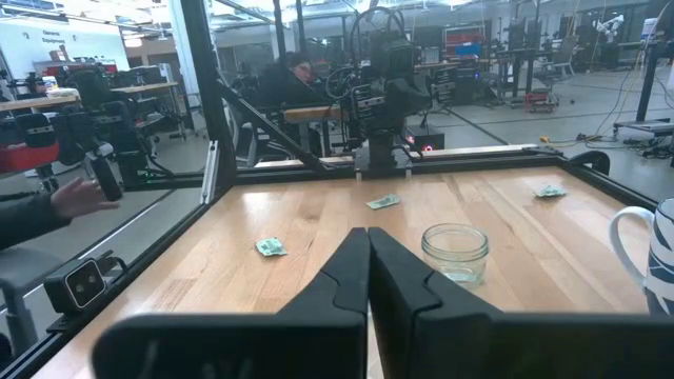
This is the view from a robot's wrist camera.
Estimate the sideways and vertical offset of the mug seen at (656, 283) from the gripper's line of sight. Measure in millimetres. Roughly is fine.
261 mm to the right, 122 mm down
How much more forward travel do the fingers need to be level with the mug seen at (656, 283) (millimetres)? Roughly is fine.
148 mm
